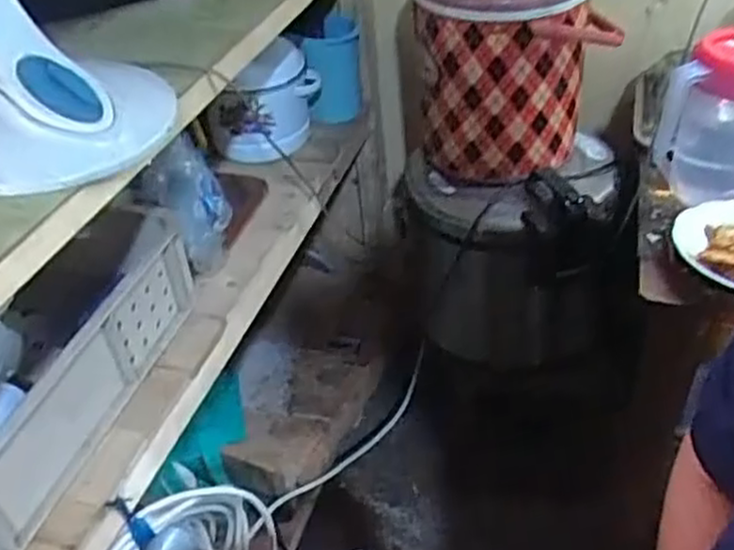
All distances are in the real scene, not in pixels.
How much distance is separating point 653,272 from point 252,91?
674 millimetres

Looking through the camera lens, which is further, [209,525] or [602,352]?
[602,352]

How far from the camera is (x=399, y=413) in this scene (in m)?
1.539

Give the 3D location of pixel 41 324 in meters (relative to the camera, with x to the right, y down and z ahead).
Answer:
(-0.465, 0.071, 1.099)

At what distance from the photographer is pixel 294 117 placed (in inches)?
52.30

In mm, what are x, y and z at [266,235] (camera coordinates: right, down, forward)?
(-156, -62, 1181)

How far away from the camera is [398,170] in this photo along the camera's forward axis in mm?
1783

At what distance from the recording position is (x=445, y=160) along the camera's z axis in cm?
124.5

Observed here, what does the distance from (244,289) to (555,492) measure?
2.649 ft

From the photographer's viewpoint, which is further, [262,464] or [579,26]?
[262,464]

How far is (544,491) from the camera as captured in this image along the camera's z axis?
4.930 ft

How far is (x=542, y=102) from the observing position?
1.153 meters

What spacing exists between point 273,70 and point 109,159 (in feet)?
1.846

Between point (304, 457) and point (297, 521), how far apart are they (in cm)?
11.6

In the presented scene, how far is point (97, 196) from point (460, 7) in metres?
0.607

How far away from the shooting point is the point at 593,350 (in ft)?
4.322

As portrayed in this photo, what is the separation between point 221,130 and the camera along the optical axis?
125.0 cm

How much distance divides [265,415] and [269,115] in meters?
0.587

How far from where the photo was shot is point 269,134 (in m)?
1.293

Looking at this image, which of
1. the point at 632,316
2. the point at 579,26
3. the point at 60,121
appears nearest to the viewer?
the point at 60,121

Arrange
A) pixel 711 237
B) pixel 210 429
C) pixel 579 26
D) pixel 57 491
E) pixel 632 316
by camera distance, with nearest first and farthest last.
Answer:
pixel 57 491
pixel 711 237
pixel 579 26
pixel 632 316
pixel 210 429

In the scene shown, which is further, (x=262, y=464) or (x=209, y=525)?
(x=262, y=464)

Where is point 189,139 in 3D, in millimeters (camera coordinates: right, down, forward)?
(-270, -206, 1152)
